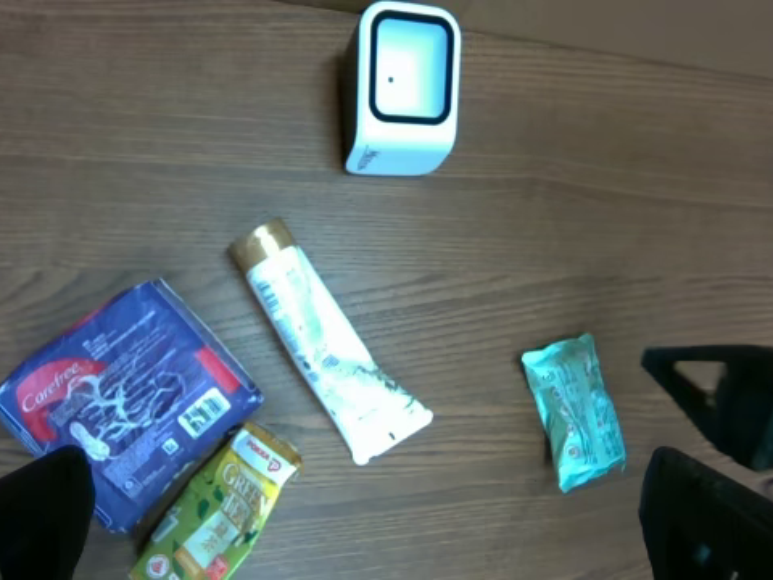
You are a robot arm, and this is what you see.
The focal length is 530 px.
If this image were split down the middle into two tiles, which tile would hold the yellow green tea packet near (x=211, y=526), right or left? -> left
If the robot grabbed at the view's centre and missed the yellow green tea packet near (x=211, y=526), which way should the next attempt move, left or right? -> left
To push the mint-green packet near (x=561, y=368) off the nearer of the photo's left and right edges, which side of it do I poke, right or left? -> left
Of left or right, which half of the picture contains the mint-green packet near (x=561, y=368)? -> right
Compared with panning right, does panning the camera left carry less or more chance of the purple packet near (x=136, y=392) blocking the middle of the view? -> more
